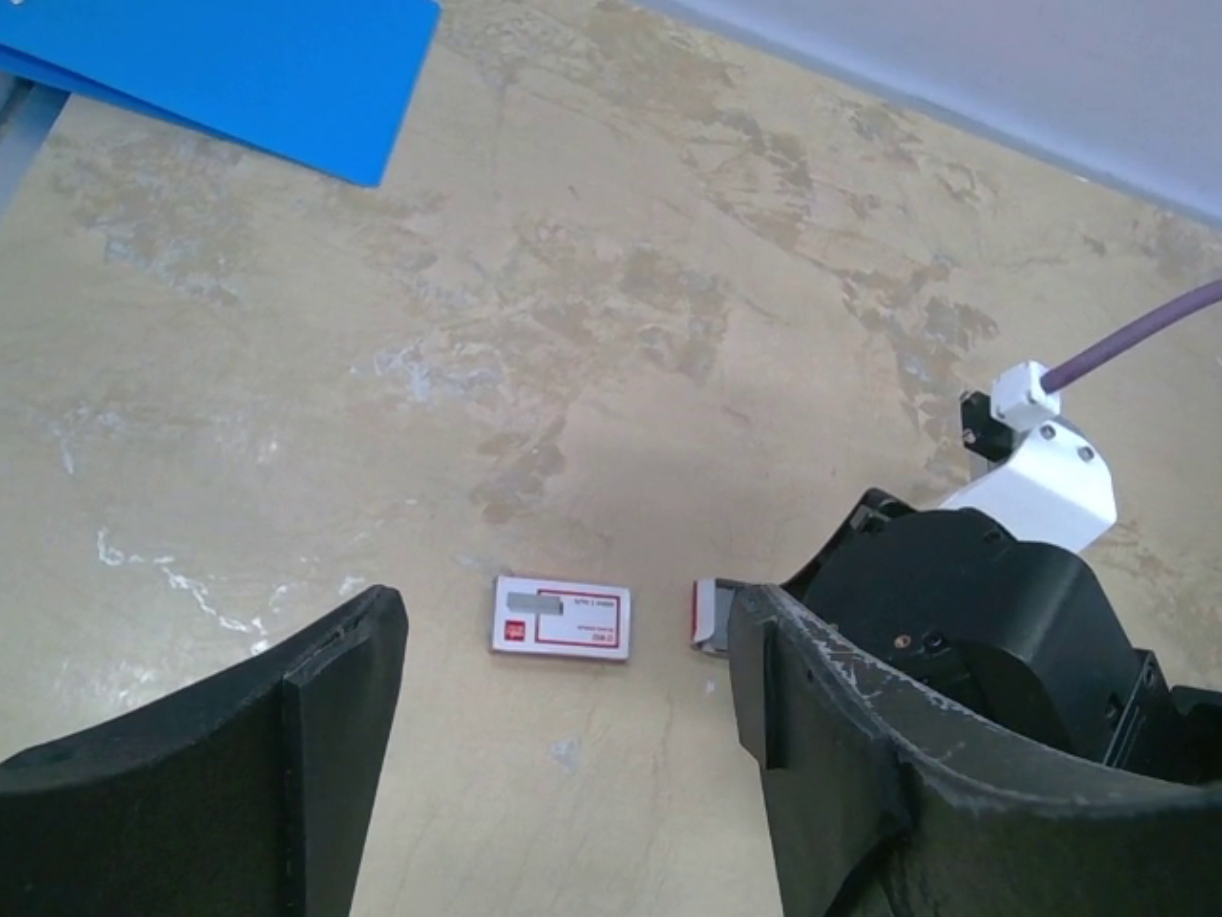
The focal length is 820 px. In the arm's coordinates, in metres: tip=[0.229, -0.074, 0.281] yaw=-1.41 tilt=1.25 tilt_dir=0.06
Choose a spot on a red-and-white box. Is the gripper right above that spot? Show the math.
Red-and-white box: pixel (560, 619)
Going straight down, the gripper lands at: (443, 738)
Gap right in the picture ≈ 0.052 m
Gap up in the picture ≈ 0.056 m
Picture right, in the arm's axes = (cos(yaw), sin(yaw)) = (cos(-1.41), sin(-1.41)) = (0.160, -0.987)
Picture up, in the arm's axes = (-sin(yaw), cos(yaw)) = (0.987, 0.160)
Move = gap right × picture right + gap up × picture up = 0.052 × (0.160, -0.987) + 0.056 × (0.987, 0.160) = (0.064, -0.042) m
Goal = tip + move = (0.229, -0.074) + (0.064, -0.042) = (0.293, -0.116) m
Distance to move = √(0.064² + (-0.042)²) = 0.077 m
Lined up (within 0.02 m)? 0.077 ≥ 0.02, so no
